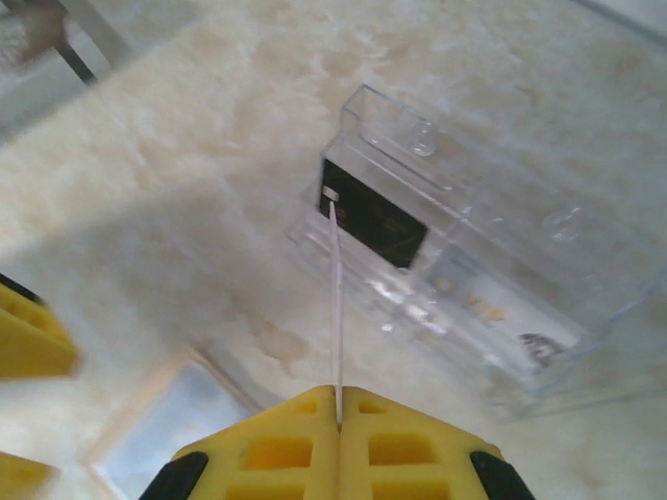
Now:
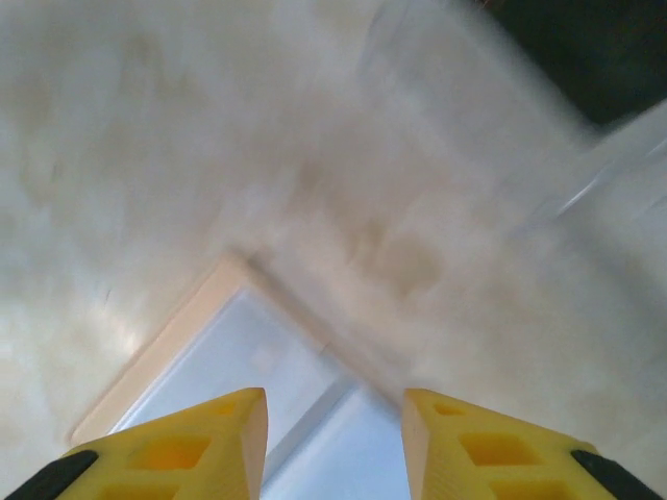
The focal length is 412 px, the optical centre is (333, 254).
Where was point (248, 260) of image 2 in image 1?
[198, 347]
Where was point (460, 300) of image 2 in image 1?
[318, 367]
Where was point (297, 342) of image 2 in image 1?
[222, 395]
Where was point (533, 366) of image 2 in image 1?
hidden
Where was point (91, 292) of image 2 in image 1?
[107, 368]
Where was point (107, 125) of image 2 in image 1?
[130, 275]
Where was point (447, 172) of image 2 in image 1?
[311, 294]
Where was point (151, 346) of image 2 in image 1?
[137, 400]
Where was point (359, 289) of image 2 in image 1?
[259, 362]
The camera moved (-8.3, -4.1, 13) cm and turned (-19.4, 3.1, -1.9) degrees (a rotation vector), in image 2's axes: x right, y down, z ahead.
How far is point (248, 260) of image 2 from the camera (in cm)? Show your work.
Same point in image 1: (198, 347)
Lens distortion: small
Without the rotation = (198, 347) rotated by (19.4, -3.1, 1.9) degrees = (174, 201)
Shift in x = 174 - 248 = -74 px
Pixels from centre = 174 - 333 = -159 px
Depth = (focal length · move right - pixels from centre · move ahead) / shift = (412 · (-8.3) - (-159) · 13) / (-74) = (-3419.6 - (-2067)) / (-74) = -1352.6 / (-74) = 18.3 cm
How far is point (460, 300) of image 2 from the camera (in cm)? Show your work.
Same point in image 1: (318, 367)
Lens distortion: small
Without the rotation = (318, 367) rotated by (19.4, -3.1, 1.9) degrees = (295, 224)
Shift in x = 295 - 460 = -165 px
Pixels from centre = 295 - 333 = -38 px
Depth = (focal length · move right - pixels from centre · move ahead) / shift = (412 · (-8.3) - (-38) · 13) / (-165) = (-3419.6 - (-494)) / (-165) = -2925.6 / (-165) = 17.7 cm
